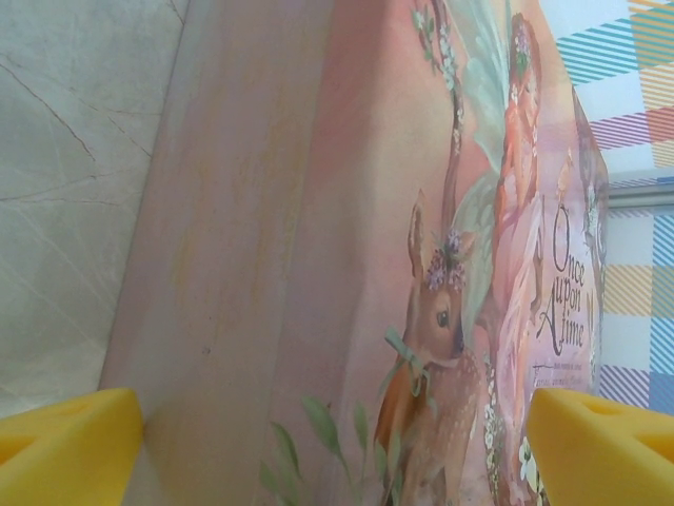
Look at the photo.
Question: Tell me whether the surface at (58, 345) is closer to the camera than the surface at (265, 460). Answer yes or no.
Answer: No.

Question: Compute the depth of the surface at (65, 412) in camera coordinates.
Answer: 78 mm.

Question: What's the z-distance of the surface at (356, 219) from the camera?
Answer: 72 mm.

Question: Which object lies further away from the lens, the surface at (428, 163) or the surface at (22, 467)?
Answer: The surface at (428, 163).

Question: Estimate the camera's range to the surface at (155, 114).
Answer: 127 mm.

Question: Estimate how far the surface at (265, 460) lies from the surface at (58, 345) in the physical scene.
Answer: 71 mm.

